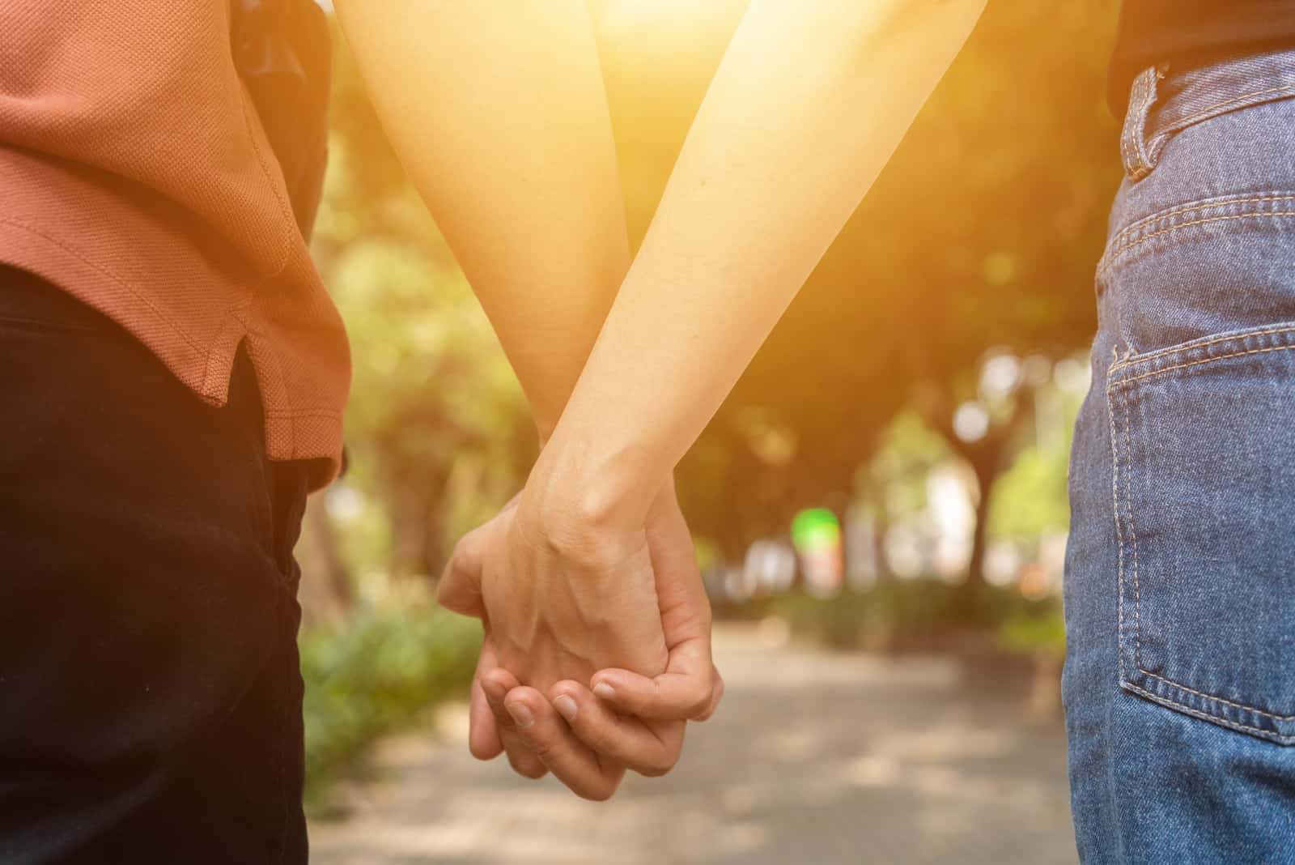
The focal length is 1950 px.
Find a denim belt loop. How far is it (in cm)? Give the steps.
Position in the image: (1137, 123)
Opposite edges: (1132, 179), (1149, 66)
Size in the image = √((1149 − 1132)² + (179 − 66)²) = 114 px
True size ≈ 5.2 cm
Distance from the camera = focal length × true size ÷ size in the image = 1950 × 5.2 ÷ 114 = 88.9 cm
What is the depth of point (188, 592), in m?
0.822
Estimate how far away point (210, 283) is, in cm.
85.7
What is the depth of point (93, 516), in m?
0.800
